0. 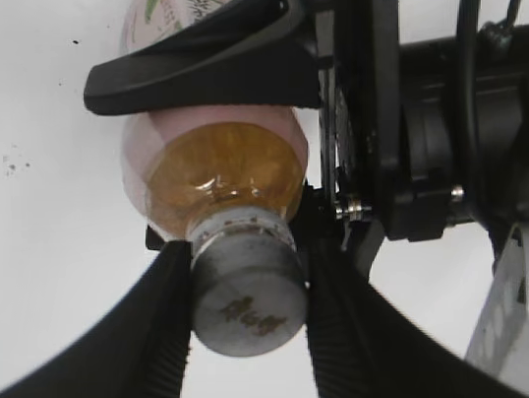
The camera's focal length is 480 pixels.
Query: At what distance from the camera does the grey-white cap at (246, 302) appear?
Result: 0.106 metres
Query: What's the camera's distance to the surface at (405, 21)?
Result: 0.319 metres
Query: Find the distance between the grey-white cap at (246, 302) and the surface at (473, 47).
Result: 0.090 metres
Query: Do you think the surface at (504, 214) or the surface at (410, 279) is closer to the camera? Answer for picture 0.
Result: the surface at (504, 214)
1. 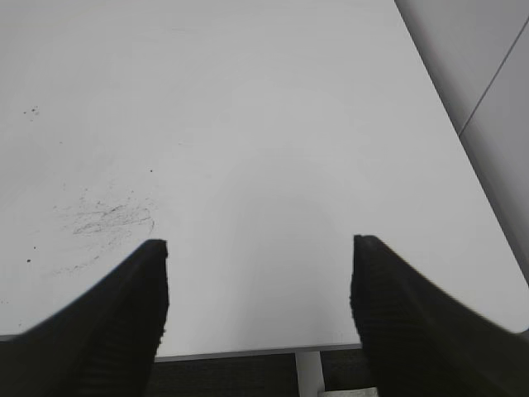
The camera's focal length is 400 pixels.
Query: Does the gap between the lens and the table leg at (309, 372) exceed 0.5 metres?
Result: yep
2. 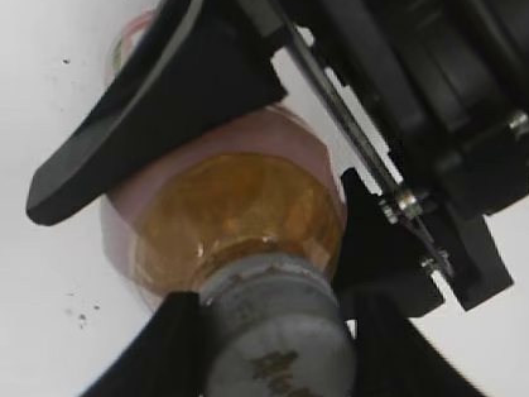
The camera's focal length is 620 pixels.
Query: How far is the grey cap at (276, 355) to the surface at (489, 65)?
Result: 0.069 metres
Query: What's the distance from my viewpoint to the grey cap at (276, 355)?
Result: 0.105 metres
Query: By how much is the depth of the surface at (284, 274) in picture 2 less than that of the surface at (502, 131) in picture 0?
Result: 0.021 metres
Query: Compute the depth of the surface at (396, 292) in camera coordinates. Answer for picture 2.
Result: 0.169 metres
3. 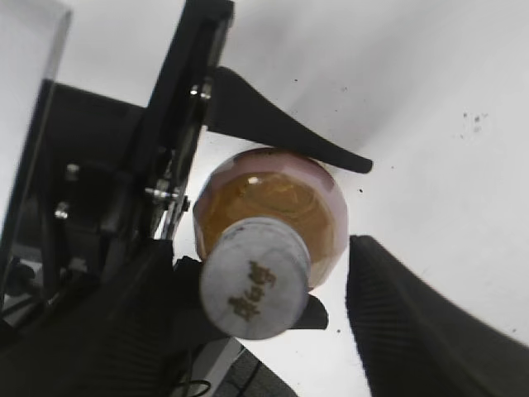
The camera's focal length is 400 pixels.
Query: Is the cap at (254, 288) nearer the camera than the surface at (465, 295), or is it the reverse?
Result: the cap at (254, 288)
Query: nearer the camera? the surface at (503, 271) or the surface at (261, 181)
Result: the surface at (261, 181)
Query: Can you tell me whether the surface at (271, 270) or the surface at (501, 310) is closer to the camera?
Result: the surface at (271, 270)
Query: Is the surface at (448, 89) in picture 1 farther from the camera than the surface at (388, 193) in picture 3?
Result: yep
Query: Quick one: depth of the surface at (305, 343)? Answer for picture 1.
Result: 0.335 metres
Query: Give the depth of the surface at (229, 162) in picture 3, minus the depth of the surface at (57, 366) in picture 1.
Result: 0.098 metres
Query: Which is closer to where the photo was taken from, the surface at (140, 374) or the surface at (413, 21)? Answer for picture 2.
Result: the surface at (140, 374)
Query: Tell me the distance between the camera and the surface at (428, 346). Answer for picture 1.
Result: 0.072 metres
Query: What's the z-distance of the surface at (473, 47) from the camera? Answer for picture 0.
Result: 0.130 metres
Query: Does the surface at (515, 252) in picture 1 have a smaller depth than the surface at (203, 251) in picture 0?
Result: nope
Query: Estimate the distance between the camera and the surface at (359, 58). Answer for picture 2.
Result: 0.124 metres
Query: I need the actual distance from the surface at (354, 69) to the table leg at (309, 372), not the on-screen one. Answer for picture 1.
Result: 0.769 metres
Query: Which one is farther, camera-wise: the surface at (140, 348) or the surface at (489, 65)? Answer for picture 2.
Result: the surface at (489, 65)
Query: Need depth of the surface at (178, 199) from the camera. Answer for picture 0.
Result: 0.135 metres
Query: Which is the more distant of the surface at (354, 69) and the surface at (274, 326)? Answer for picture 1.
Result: the surface at (354, 69)
